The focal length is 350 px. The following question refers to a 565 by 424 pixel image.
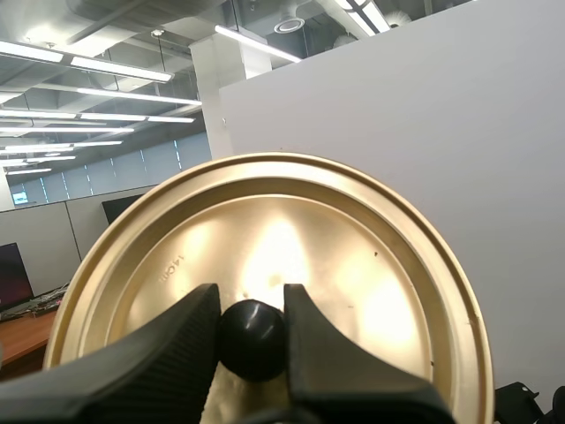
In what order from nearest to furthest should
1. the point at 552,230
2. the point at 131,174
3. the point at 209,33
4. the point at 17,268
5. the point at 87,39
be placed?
the point at 552,230 < the point at 17,268 < the point at 87,39 < the point at 209,33 < the point at 131,174

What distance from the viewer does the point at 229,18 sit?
334.6 centimetres

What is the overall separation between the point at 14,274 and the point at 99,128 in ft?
10.238

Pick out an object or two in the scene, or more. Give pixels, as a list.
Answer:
- gold lid [353, 266]

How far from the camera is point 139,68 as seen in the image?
12.095ft

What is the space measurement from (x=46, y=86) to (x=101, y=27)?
1791 millimetres

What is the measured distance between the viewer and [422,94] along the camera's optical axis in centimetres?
56.4

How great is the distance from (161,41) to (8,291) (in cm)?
288.6

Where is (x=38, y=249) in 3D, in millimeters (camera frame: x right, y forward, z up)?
(-1738, 2358, -266)

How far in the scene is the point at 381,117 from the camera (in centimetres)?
59.8

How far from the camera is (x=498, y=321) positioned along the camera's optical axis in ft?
1.889

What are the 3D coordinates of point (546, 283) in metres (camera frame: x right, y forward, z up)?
(0.404, 0.533, -0.113)

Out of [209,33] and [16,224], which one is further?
[209,33]

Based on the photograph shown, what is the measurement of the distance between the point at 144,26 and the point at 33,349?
2622 millimetres

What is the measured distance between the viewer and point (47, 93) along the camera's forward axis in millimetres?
4333

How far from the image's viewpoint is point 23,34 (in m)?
2.788

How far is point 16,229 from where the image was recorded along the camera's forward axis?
2.265 m

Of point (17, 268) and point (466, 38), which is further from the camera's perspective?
point (17, 268)
